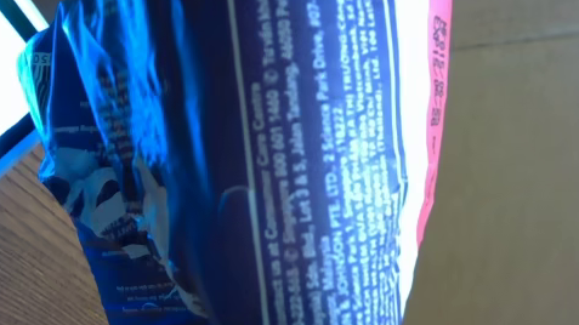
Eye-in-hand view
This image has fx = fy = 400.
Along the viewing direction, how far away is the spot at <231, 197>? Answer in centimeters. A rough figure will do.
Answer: 6 centimeters from the camera.
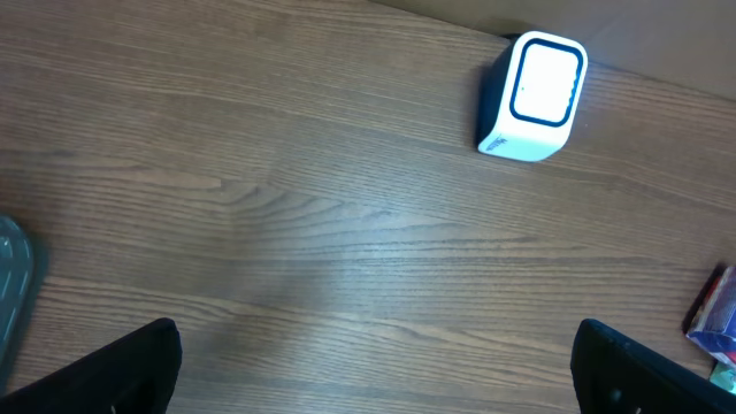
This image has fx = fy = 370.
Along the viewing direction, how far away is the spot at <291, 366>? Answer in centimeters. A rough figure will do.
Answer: 38 centimeters from the camera.
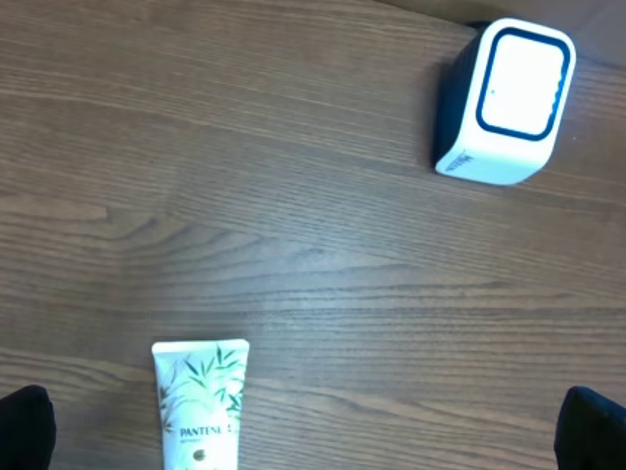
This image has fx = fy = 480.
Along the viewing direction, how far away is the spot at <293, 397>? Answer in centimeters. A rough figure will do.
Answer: 40 centimeters from the camera.
